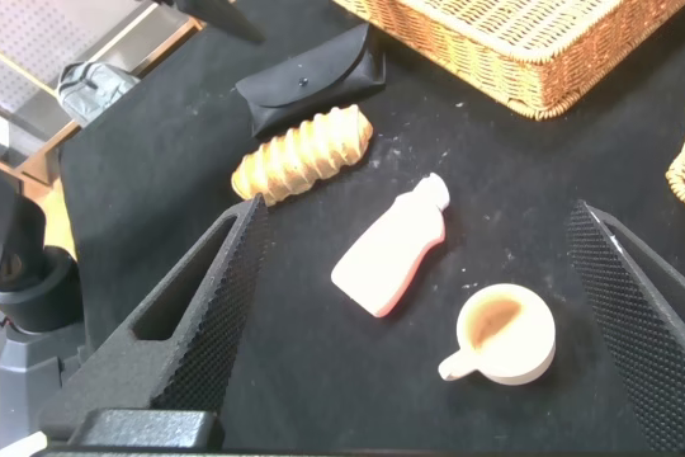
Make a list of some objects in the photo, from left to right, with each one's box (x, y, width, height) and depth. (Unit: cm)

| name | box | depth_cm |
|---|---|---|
| gray backpack | [57, 62, 83, 65] | 165.7 |
| pink plastic bottle | [331, 173, 118, 144] | 30.4 |
| white mug | [439, 284, 117, 102] | 27.1 |

